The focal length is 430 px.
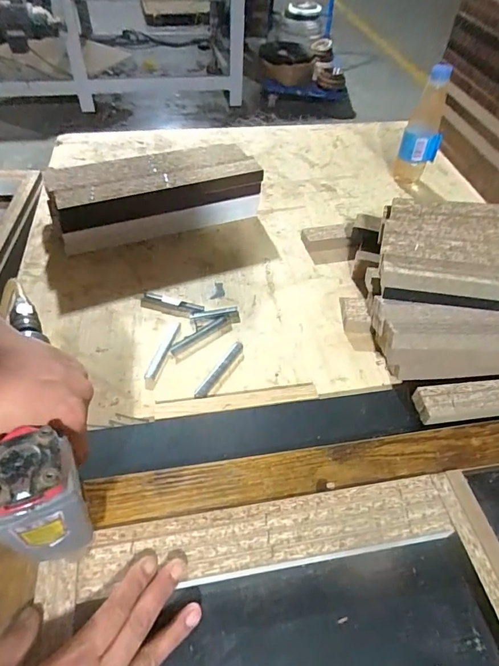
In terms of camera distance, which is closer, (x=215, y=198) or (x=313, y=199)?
(x=215, y=198)

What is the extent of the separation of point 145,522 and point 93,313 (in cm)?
30.3

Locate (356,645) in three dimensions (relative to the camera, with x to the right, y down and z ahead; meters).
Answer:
(0.083, 0.241, 0.330)

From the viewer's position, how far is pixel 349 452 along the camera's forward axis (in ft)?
1.374

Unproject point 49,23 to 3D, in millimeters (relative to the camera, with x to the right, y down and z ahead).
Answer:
(-1011, -1564, 2163)

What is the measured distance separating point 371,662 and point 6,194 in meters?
1.205

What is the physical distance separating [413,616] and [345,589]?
0.183 ft

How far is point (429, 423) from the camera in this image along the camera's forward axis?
1.476 feet

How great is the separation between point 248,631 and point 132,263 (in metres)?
0.491

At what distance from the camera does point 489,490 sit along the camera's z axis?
1.368ft

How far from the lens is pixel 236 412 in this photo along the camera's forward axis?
0.470 metres

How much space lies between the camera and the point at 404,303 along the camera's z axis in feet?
1.683

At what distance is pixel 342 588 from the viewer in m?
0.353

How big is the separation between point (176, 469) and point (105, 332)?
9.17 inches

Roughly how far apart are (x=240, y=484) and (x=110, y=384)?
20.1cm

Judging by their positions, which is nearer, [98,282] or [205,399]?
[205,399]

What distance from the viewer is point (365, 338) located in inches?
22.18

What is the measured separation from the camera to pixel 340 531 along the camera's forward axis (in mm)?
365

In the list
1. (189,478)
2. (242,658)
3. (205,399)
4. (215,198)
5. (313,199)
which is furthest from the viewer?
(313,199)

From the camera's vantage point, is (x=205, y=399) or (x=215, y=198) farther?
(x=215, y=198)

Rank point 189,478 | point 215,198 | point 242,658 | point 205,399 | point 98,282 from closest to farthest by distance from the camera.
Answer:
point 242,658 < point 189,478 < point 205,399 < point 98,282 < point 215,198

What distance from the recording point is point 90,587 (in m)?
0.330

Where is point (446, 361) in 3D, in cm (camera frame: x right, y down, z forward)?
(22.5, 3.2, 49.0)
